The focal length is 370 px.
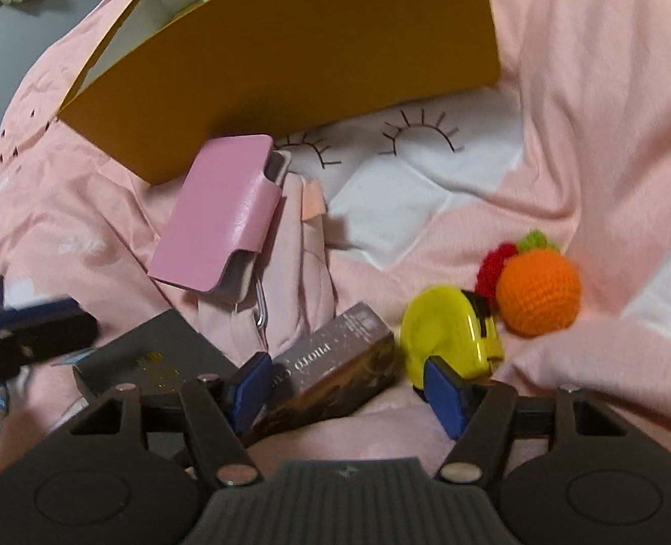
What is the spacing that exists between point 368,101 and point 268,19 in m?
0.085

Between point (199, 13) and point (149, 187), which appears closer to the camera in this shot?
point (199, 13)

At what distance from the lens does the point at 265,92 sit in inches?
8.36

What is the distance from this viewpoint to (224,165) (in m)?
0.225

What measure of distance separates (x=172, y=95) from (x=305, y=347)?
17.5 cm

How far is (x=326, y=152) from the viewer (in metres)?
0.253

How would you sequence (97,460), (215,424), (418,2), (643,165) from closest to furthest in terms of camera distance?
(97,460), (215,424), (643,165), (418,2)

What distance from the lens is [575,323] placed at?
0.499 ft

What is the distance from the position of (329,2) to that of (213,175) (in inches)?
4.94

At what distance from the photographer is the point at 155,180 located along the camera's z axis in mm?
296

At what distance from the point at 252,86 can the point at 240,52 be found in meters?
0.028

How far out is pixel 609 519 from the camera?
38 millimetres

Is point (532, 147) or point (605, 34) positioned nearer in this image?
point (605, 34)

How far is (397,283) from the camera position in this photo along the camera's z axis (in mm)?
214

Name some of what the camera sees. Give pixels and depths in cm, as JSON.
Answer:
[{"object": "brownish printed carton", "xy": [336, 368], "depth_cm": 15.9}, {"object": "crochet orange", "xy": [537, 289], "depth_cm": 15.0}, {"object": "yellow tape measure", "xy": [446, 338], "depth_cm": 16.9}]

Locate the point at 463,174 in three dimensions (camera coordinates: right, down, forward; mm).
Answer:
(76, -59, 214)

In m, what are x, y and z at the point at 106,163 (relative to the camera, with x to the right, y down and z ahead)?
(-0.241, -0.115, 0.337)

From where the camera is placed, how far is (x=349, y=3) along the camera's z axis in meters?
0.152
